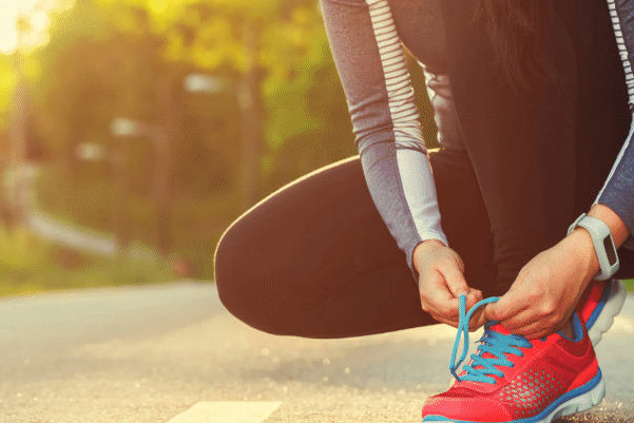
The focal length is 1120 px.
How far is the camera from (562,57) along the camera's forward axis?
2448mm

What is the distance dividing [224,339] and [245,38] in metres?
25.4

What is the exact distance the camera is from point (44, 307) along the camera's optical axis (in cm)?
883

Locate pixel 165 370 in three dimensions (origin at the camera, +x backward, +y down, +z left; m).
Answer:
(-3.86, 0.55, 0.53)

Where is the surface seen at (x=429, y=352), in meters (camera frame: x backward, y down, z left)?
(-4.44, 0.56, -0.45)

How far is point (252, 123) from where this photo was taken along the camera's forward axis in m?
31.1

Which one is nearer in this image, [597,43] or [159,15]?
[597,43]

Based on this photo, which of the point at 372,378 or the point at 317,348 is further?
the point at 317,348

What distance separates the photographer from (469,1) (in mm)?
2441

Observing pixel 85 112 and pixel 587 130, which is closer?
pixel 587 130

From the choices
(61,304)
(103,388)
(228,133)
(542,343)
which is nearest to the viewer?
(542,343)

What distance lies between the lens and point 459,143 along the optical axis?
2.94 m

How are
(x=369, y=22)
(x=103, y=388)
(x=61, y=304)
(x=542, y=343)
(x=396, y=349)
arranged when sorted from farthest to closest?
(x=61, y=304), (x=396, y=349), (x=103, y=388), (x=369, y=22), (x=542, y=343)

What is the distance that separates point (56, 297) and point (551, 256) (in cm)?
990

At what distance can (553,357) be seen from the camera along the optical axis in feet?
7.64

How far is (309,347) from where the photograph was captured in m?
4.87

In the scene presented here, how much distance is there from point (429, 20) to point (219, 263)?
0.87m

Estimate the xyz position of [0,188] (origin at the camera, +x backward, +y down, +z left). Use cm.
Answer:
(-4247, -88, 1205)

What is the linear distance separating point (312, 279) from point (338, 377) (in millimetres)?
793

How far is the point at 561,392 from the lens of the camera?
2349 millimetres

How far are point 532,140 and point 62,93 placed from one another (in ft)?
187

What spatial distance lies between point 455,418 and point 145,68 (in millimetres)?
45417

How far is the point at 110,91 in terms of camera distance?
55812 mm
